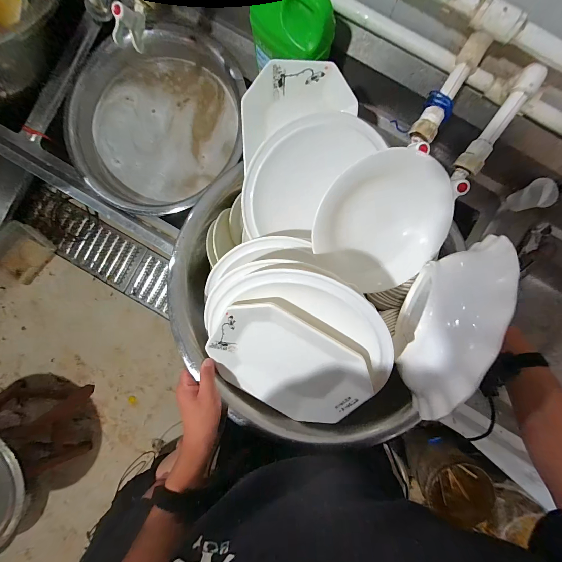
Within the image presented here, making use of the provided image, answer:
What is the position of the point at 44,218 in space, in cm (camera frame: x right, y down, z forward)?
(-133.7, -35.0, 146.1)

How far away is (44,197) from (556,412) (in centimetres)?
208.3

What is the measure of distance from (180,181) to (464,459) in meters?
1.66

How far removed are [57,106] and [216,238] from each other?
2.003 feet

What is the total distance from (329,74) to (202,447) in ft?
2.03

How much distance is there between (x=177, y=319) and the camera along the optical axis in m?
0.46

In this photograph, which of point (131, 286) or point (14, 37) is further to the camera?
point (131, 286)

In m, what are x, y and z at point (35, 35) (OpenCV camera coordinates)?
(-0.583, -0.580, 0.620)

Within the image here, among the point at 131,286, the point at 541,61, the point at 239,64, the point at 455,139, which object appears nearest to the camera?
the point at 541,61

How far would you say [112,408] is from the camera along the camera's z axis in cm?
145.6

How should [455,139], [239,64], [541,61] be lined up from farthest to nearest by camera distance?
[239,64] > [455,139] > [541,61]

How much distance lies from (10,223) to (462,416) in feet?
7.31

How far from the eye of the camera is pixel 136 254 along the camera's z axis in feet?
4.75

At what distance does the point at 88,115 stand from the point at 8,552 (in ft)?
8.68

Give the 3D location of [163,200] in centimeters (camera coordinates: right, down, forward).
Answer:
(-32.0, -21.6, 70.8)

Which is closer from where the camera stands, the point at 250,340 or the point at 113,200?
the point at 250,340

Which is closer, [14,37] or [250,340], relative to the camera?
[250,340]

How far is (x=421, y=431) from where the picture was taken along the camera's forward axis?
1309mm

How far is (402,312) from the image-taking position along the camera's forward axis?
510 millimetres

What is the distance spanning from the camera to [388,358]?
1.261 ft

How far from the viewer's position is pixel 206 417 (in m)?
0.40

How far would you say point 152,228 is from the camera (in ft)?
2.18

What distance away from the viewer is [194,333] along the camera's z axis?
468 millimetres
